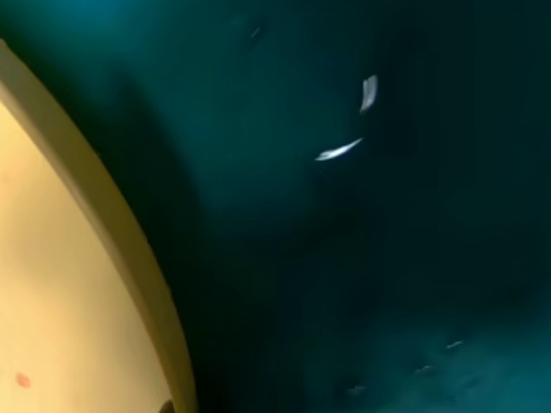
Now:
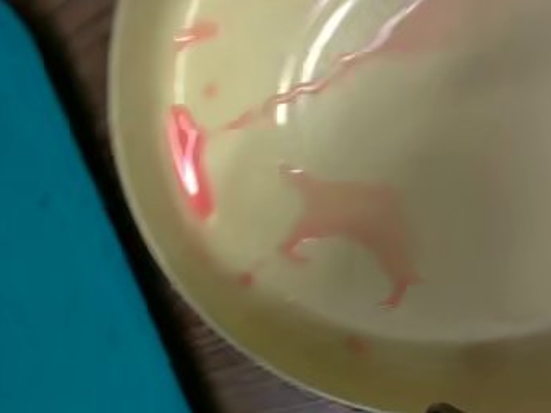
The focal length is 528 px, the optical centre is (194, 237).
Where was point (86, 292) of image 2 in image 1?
out of view
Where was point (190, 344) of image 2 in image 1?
out of view
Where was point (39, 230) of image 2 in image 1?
out of view
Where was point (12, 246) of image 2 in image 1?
out of view
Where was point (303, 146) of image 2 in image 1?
out of view
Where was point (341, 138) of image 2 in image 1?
out of view
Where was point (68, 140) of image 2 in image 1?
out of view
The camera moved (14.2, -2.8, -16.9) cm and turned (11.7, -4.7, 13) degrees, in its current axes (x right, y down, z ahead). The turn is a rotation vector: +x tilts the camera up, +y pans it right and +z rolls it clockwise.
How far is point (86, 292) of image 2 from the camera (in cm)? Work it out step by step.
Same point in image 1: out of view, so can't triangulate
Depth ≈ 21.9 cm
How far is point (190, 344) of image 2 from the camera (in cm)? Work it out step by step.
Same point in image 1: out of view, so can't triangulate
Depth ≈ 21.3 cm
